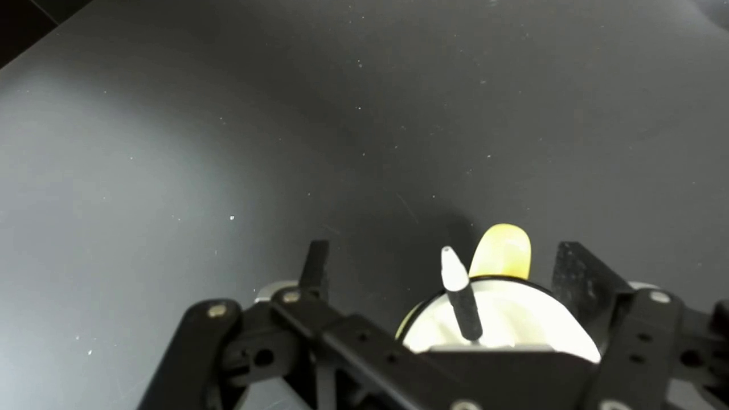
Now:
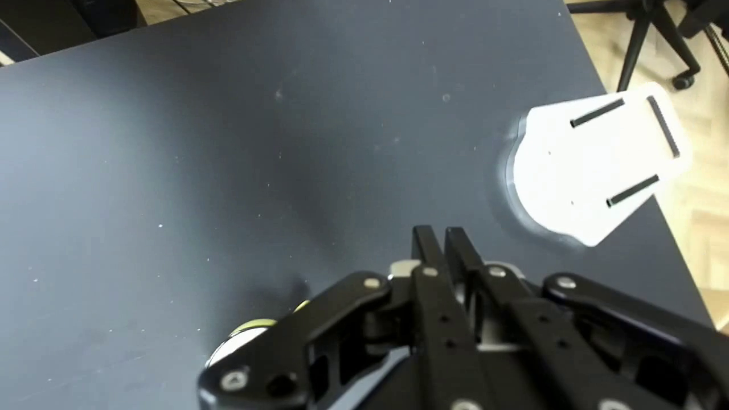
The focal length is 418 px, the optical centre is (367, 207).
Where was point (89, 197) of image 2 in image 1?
[126, 211]
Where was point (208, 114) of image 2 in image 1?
[243, 46]
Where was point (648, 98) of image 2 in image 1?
out of view
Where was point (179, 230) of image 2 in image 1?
[259, 214]
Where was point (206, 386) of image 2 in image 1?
on the gripper
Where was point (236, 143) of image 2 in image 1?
[293, 69]
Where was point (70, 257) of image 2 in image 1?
[126, 301]
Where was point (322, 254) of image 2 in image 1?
[479, 179]
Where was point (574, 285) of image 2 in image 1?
on the gripper
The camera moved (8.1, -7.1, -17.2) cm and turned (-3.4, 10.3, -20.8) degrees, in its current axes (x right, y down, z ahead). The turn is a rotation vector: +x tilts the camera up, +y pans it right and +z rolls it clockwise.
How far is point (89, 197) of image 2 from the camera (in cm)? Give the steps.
Match in image 1: (126, 211)
Lens distortion: small
Corrected for the turn = (126, 211) rotated by (3.4, -10.3, 20.8) degrees = (34, 73)
Shift in y = 73 − 197 = -124 px
Pixels from centre = 73 − 207 = -134 px
Depth = (focal length × move down − pixels from centre × move ahead) / shift = (418 × (-7.1) − (-134) × (-17.2)) / (-124) = (-2967.8 − 2304.8) / (-124) = -5272.6 / (-124) = 42.5 cm
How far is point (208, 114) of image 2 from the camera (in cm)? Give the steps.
Match in image 1: (243, 46)
Lens distortion: small
Corrected for the turn = (243, 46) rotated by (3.4, -10.3, 20.8) degrees = (231, -45)
Shift in y = -45 − 114 = -159 px
Pixels from centre = -45 − 207 = -252 px
Depth = (focal length × move down − pixels from centre × move ahead) / shift = (418 × (-7.1) − (-252) × (-17.2)) / (-159) = (-2967.8 − 4334.4) / (-159) = -7302.2 / (-159) = 45.9 cm
